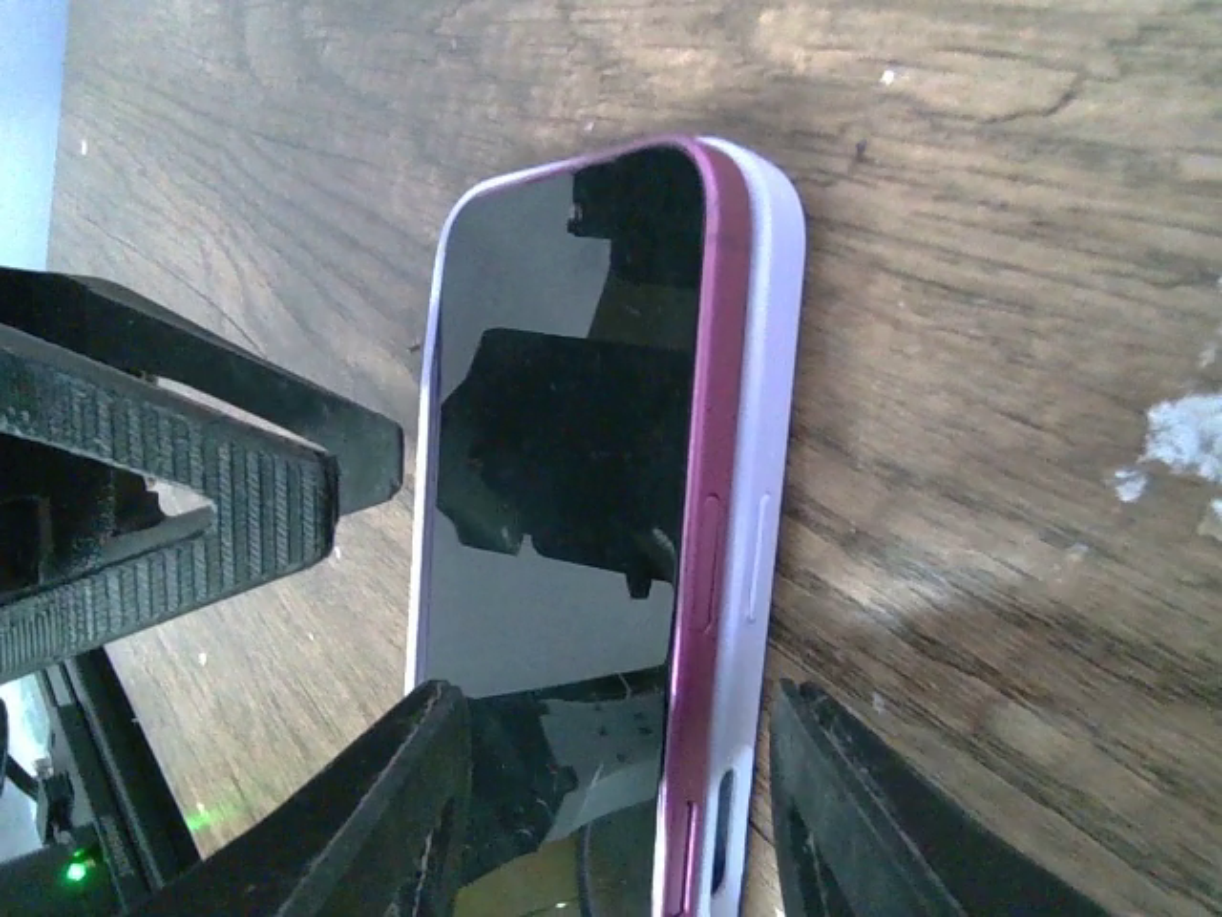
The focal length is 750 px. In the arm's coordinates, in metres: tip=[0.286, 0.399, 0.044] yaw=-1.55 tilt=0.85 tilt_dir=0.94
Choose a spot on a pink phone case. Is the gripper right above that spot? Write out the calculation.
Pink phone case: pixel (728, 205)
Going straight down, the gripper lands at: (644, 718)
Error right in the image ~ 0.014 m
Error up in the image ~ 0.065 m
Image right, in the arm's axes = (cos(yaw), sin(yaw)) = (cos(-1.55), sin(-1.55)) = (0.021, -1.000)
Image up, in the arm's axes = (-sin(yaw), cos(yaw)) = (1.000, 0.021)
Move = error right * image right + error up * image up = 0.014 * (0.021, -1.000) + 0.065 * (1.000, 0.021) = (0.065, -0.013) m
Target = tip + move = (0.286, 0.399) + (0.065, -0.013) = (0.351, 0.386) m
Length of the move = sqrt(0.065**2 + (-0.013)**2) = 0.066 m
Lined up (within 0.02 m)? 0.066 >= 0.02, so no
